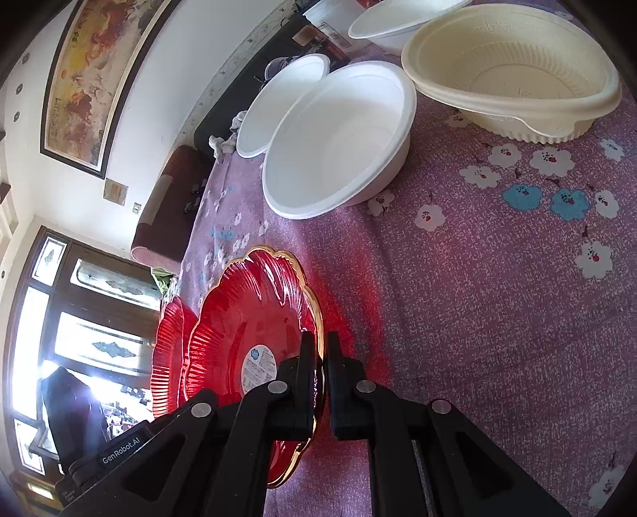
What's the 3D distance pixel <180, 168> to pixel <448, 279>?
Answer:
184.7 cm
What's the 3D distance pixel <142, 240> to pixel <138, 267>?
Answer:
222.6 cm
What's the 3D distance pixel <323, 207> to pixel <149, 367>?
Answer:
330.5 cm
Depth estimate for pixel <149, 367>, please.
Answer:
239.9 cm
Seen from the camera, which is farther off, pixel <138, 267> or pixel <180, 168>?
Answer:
pixel <138, 267>
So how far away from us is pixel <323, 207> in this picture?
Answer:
12.6 cm
